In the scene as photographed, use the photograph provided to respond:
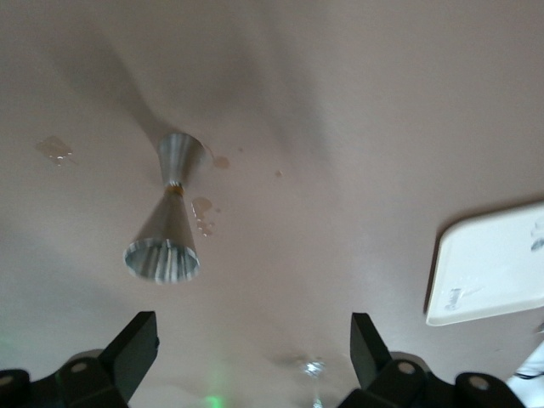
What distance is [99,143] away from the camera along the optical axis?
275mm

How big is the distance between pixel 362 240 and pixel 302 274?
0.100 meters

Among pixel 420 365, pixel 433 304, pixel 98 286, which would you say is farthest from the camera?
pixel 433 304

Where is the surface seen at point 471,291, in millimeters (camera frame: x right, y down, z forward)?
(320, 136, 531)

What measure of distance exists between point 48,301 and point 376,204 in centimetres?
45.3

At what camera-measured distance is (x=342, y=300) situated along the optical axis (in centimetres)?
52.2

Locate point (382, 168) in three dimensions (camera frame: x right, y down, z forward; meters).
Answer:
(0.106, -0.038, 0.322)

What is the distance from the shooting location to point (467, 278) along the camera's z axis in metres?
0.498

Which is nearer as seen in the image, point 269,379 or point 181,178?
point 181,178

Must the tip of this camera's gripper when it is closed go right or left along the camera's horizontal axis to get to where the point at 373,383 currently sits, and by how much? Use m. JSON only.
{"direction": "right", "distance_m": 0.040}

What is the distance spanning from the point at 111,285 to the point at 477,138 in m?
0.456

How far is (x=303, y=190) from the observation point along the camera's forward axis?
33.6 cm

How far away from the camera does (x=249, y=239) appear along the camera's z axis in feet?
1.267

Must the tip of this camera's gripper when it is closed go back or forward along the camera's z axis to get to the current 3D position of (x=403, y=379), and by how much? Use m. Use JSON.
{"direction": "back", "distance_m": 0.065}

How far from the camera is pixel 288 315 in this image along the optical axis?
1.789 ft

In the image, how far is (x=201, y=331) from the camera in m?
0.565

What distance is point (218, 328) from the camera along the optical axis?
559mm

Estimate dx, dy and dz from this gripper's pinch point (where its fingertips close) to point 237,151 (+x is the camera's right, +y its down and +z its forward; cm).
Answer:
(-2.3, -11.2, 12.9)

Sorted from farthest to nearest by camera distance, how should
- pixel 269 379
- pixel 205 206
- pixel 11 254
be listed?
pixel 269 379, pixel 11 254, pixel 205 206

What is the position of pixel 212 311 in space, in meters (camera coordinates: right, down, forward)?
(-0.098, 0.162, 0.513)

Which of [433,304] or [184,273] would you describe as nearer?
[184,273]

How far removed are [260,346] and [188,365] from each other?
0.172 m

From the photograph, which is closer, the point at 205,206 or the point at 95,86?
the point at 95,86

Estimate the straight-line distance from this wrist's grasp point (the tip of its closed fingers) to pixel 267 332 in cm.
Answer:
45.3

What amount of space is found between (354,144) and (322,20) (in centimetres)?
11.1

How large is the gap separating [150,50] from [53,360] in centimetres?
63.2

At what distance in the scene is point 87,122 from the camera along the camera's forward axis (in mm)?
260
